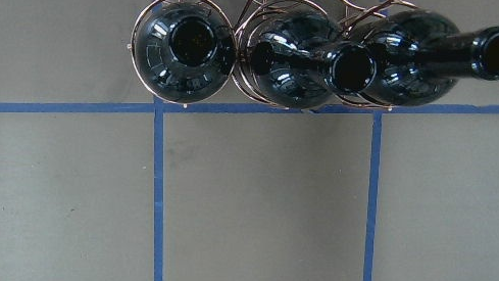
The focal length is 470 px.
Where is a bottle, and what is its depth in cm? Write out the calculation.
Location: (420, 51)
Endpoints: (430, 13), (446, 92)
Size in the image = √((446 - 430)² + (92 - 13)²) = 81 px
Real size ≈ 5.8 cm
Depth = focal length · real size / size in the image = 470 · 5.8 / 81 = 33.7 cm
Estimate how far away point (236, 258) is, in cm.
52.6
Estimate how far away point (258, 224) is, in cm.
52.2
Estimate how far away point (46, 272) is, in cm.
51.6
